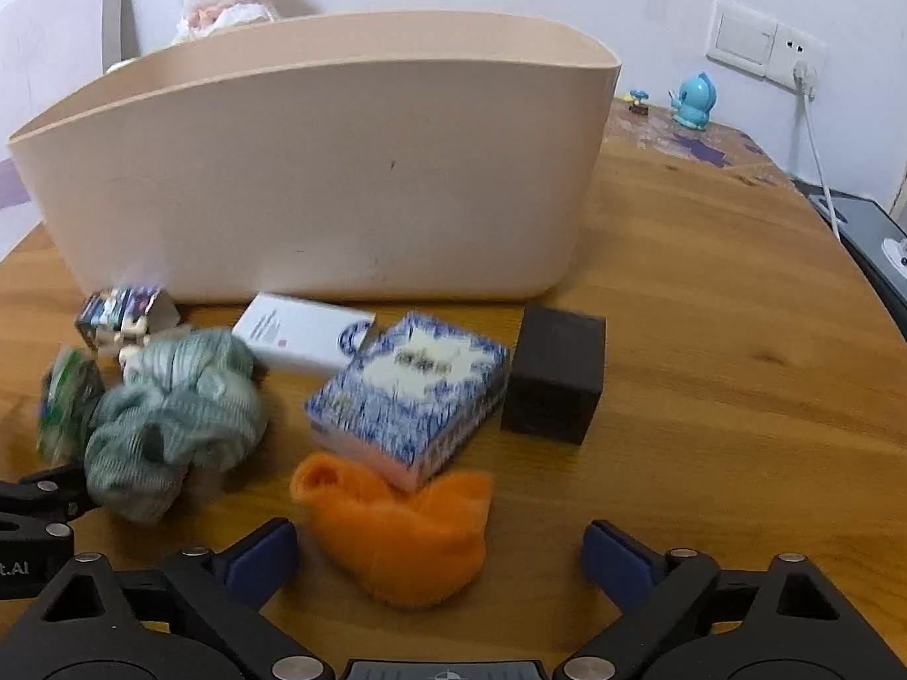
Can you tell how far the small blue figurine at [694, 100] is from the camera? Approximately 417 millimeters
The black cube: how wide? Approximately 31 millimeters
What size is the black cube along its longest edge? Approximately 47 millimeters
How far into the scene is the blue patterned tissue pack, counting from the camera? Approximately 163 millimeters
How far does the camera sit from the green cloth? Approximately 139 millimeters
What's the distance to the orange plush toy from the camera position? Approximately 131 millimeters
